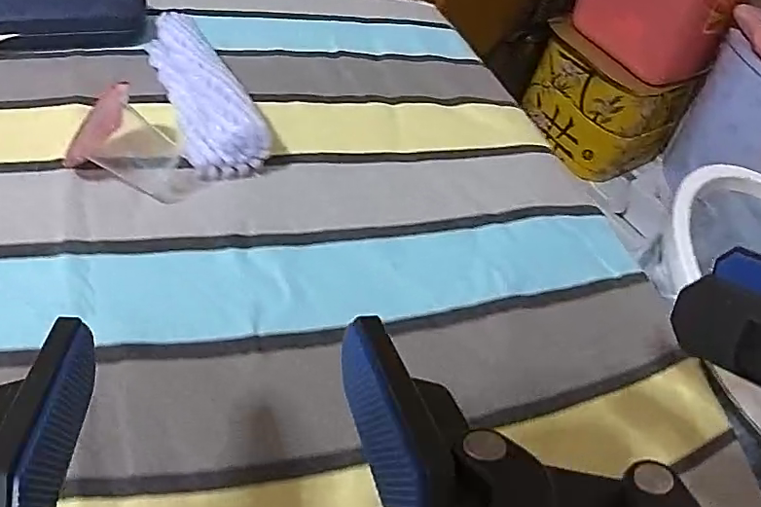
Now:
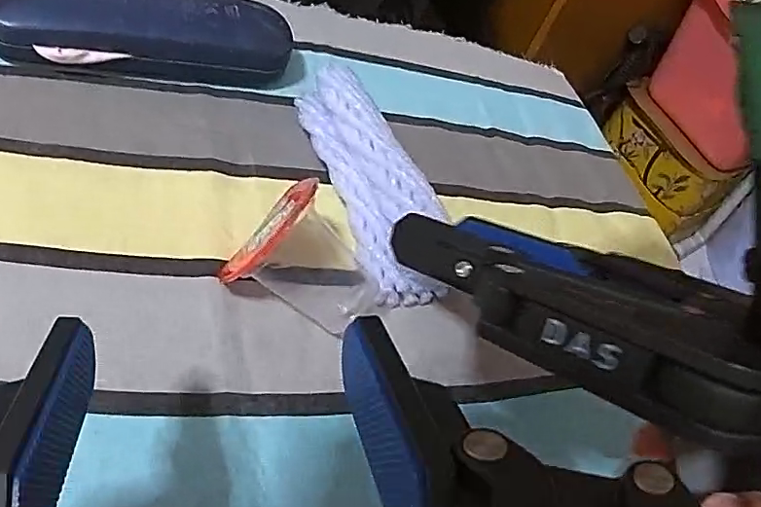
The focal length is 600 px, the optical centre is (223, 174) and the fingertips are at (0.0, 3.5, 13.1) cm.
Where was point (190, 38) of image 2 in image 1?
[60, 15]
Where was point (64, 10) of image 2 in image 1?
out of view
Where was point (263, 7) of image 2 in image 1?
out of view
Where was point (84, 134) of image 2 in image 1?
out of view
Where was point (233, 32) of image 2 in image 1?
[93, 5]
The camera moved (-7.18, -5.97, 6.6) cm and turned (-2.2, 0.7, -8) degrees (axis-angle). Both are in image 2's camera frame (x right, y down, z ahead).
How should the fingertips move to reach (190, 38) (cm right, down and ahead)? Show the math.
In image 1: (60, 15)
Lens distortion: too large to triangulate
Depth ≈ 27.3 cm
Right of the camera = (x − centre x) × depth / focal length = (190 − 223) × 27.3 / 600 = -1.5 cm
Down from the camera = (y − centre y) × depth / focal length = (38 − 174) × 27.3 / 600 = -6.2 cm
Offset = (right, down, depth) − fingertips = (-1.5, -6.2, 27.3) − (0.0, 3.5, 13.1) = (-1.5, -9.7, 14.2) cm
Between the fingers? no
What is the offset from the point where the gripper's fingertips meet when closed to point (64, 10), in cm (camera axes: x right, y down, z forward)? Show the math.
In image 1: out of view, so can't triangulate
Depth ≈ 26.5 cm
Right of the camera ≈ -7.4 cm
Down from the camera ≈ -7.7 cm
Offset = (right, down, depth) − fingertips = (-7.4, -7.7, 26.5) − (0.0, 3.5, 13.1) = (-7.4, -11.2, 13.4) cm
Between the fingers? no
